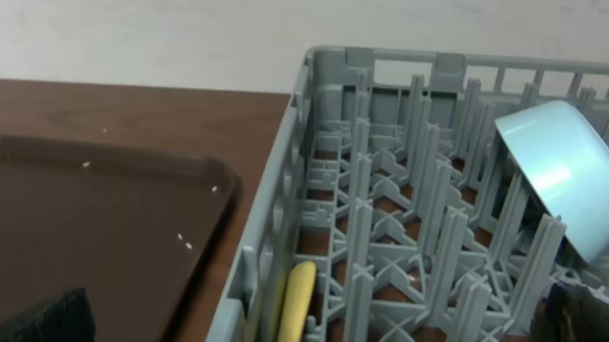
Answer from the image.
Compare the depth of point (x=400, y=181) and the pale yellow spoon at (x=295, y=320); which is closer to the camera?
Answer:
the pale yellow spoon at (x=295, y=320)
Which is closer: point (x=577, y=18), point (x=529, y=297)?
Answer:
point (x=529, y=297)
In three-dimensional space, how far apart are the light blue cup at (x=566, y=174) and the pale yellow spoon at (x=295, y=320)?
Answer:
187mm
